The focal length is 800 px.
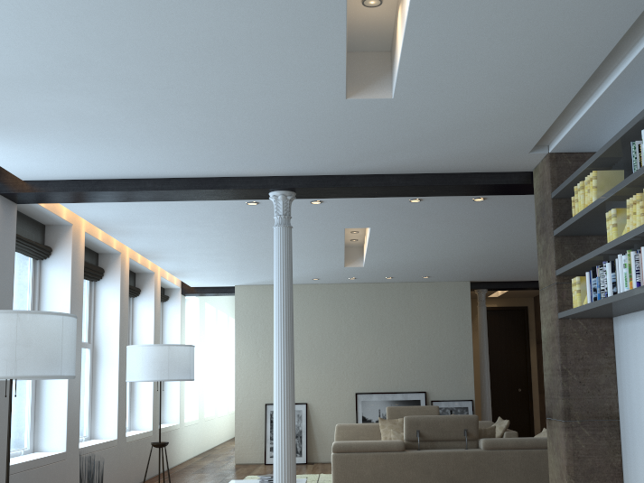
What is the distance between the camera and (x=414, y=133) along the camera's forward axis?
5523mm

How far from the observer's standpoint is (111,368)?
32.9 ft

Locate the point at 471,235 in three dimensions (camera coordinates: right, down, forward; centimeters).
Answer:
(175, -7, 937)

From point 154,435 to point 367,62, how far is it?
837cm

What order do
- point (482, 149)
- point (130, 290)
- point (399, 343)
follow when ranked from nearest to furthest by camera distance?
point (482, 149), point (130, 290), point (399, 343)

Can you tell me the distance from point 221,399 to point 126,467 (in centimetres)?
902

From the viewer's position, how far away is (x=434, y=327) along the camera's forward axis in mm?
13506

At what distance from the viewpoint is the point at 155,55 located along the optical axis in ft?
13.8

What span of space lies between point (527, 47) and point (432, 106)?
0.96 m

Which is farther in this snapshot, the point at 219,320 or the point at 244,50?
the point at 219,320

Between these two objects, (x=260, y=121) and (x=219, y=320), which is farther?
(x=219, y=320)

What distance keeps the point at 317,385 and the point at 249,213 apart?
19.8ft

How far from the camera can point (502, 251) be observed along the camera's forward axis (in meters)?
10.6

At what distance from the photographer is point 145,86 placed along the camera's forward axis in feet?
15.2

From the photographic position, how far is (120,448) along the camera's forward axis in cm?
999

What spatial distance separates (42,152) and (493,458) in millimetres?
5252

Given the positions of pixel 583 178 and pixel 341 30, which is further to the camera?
pixel 583 178

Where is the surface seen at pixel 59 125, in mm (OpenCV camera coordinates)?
(-1710, -751, 5298)

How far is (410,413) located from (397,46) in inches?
327

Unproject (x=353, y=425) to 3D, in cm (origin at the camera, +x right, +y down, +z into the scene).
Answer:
(47, 273, 1175)

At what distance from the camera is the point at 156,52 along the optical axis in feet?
13.7

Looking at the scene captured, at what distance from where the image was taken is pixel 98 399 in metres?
9.97

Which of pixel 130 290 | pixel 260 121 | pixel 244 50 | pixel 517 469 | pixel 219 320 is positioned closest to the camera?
pixel 244 50
